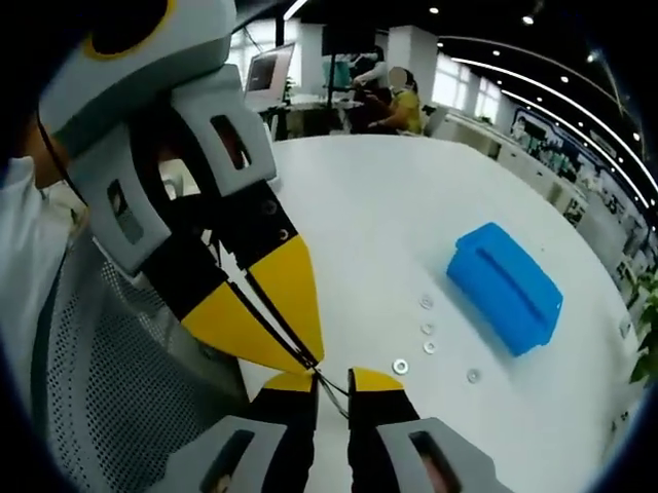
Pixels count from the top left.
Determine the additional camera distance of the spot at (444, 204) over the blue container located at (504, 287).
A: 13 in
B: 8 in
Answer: B
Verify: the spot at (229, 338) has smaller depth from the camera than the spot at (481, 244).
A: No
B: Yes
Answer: B
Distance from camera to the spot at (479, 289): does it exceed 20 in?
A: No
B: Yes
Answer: A
